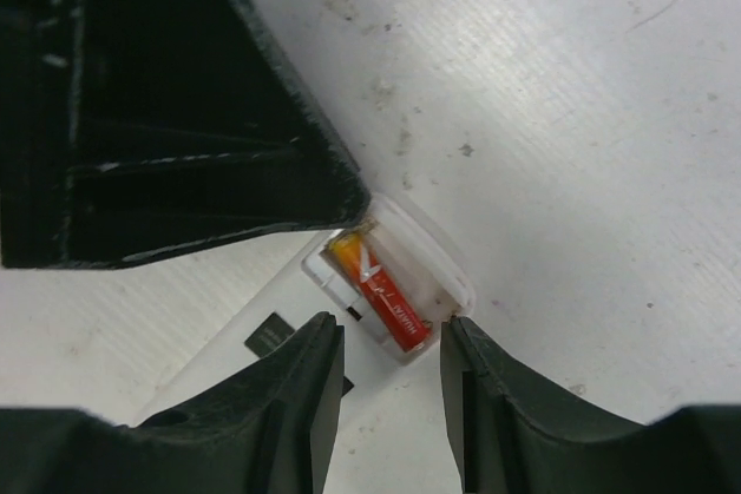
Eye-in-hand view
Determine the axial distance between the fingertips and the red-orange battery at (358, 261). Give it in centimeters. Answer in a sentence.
In the pointing direction, the distance still to close between the jaws and the red-orange battery at (358, 261) is 2.3 centimeters.

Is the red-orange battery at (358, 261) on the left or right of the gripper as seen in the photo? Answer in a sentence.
Relative to my fingers, the red-orange battery at (358, 261) is on my left.

